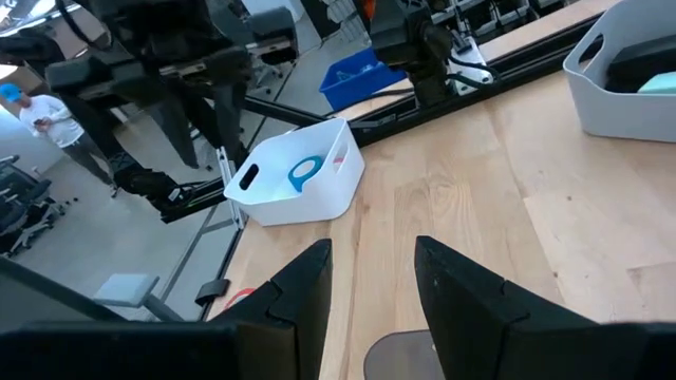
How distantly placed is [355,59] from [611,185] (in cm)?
239.8

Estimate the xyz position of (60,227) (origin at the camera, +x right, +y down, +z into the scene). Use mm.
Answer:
(-3797, 472, 4624)

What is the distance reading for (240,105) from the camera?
278 mm

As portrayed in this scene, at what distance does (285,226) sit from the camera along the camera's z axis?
53.1cm

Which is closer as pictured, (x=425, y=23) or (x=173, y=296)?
(x=425, y=23)

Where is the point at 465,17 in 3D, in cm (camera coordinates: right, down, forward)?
(68.5, -95.6, 185.4)

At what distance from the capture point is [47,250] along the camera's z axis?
4.19m

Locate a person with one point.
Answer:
(48, 115)

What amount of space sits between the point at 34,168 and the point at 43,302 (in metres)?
4.14

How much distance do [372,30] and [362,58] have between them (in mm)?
2129

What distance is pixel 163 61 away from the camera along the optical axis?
257 millimetres

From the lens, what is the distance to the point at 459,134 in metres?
0.47

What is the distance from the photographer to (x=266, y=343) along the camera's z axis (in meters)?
0.04

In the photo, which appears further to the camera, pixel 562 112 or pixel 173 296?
pixel 173 296

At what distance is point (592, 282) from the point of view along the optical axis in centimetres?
26.1

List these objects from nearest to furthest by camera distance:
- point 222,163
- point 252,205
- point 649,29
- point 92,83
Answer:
point 92,83 < point 649,29 < point 252,205 < point 222,163

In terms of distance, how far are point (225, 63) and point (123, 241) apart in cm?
359.2

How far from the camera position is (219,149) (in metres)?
0.61
